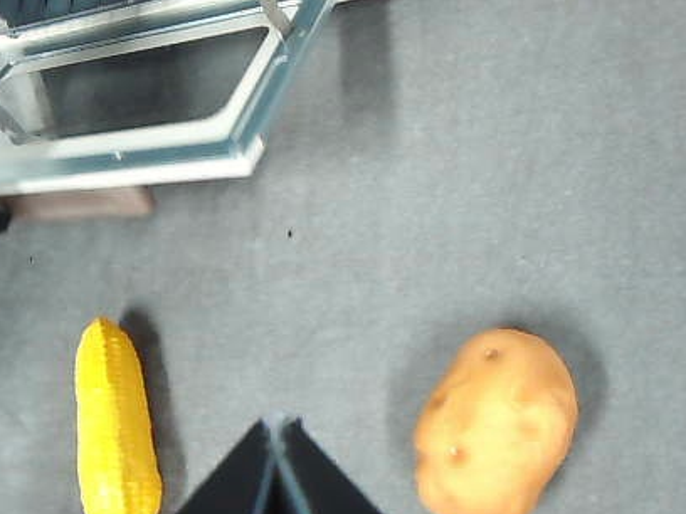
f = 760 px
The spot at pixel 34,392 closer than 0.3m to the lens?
No

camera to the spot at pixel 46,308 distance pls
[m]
Approx. 0.527m

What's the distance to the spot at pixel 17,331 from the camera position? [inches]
Approx. 20.9in

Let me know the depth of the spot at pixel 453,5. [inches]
Approx. 18.3in

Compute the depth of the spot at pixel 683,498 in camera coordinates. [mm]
Approx. 346mm

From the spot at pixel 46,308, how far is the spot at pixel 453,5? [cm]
Approx. 33.9cm

